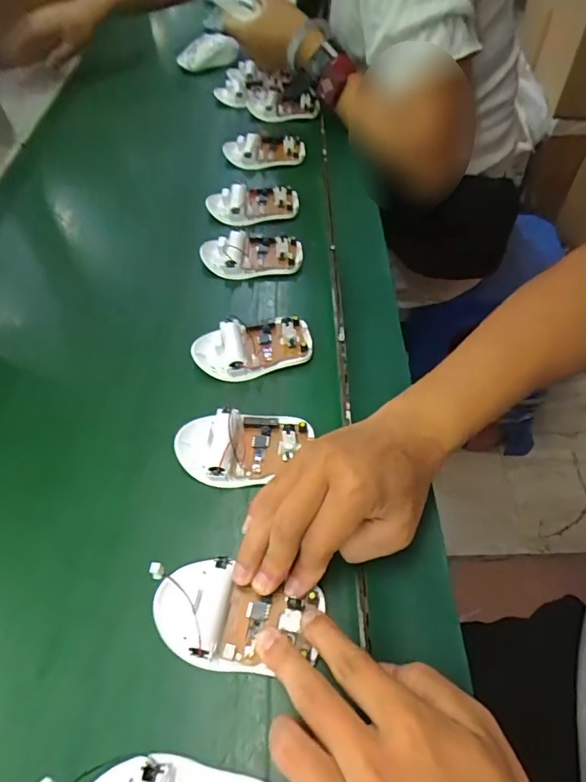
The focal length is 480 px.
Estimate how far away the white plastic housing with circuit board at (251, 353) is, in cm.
40.3
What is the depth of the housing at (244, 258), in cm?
47.3
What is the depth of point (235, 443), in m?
0.336
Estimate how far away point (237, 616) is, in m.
0.271
